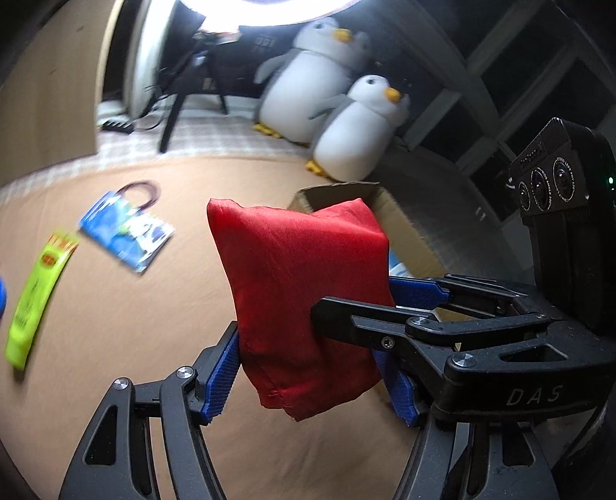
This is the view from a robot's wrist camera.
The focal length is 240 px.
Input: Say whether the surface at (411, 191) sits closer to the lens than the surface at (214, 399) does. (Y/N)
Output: N
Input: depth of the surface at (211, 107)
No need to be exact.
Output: 373mm
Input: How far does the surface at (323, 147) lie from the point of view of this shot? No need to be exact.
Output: 352mm
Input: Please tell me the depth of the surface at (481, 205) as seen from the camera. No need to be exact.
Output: 1047mm
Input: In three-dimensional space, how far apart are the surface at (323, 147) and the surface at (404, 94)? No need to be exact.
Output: 164mm
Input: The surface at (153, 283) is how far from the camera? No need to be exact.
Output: 190mm
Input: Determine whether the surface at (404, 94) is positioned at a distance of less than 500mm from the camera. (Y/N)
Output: Y
